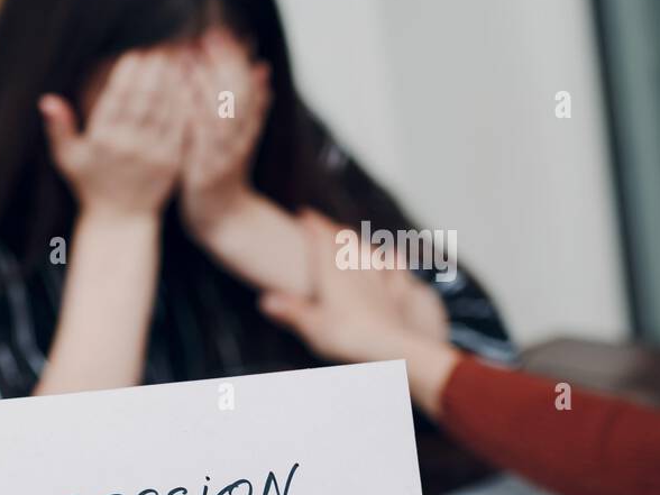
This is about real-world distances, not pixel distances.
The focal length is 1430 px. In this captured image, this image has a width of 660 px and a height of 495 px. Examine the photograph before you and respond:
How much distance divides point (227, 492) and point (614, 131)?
197cm

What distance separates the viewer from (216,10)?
1.29m

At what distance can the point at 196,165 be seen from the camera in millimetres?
1351

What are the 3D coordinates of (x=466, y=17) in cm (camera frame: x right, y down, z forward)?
(24, -40, 251)

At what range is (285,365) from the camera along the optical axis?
1473 mm

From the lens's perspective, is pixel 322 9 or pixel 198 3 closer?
pixel 198 3

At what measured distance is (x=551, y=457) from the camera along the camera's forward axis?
1216mm

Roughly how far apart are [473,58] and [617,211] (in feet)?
1.29

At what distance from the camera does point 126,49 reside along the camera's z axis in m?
1.28

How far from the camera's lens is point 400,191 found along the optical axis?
2534 millimetres

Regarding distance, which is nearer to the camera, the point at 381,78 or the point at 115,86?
the point at 115,86

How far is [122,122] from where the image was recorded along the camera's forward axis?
1.29 metres

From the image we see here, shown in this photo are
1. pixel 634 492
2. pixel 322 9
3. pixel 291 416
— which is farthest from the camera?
pixel 322 9

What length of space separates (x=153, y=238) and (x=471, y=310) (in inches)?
14.7

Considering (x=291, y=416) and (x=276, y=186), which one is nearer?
(x=291, y=416)

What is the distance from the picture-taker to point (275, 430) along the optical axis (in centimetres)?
73

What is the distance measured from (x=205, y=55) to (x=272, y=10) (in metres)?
0.09

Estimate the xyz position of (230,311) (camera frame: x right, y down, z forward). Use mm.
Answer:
(-103, 67, 1492)

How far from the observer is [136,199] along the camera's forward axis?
4.31 ft

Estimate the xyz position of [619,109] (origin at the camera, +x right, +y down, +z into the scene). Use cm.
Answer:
(52, -25, 258)

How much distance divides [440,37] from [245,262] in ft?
3.92

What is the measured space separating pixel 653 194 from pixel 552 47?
335mm

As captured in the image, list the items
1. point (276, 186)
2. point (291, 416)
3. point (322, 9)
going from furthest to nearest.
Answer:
point (322, 9) > point (276, 186) > point (291, 416)
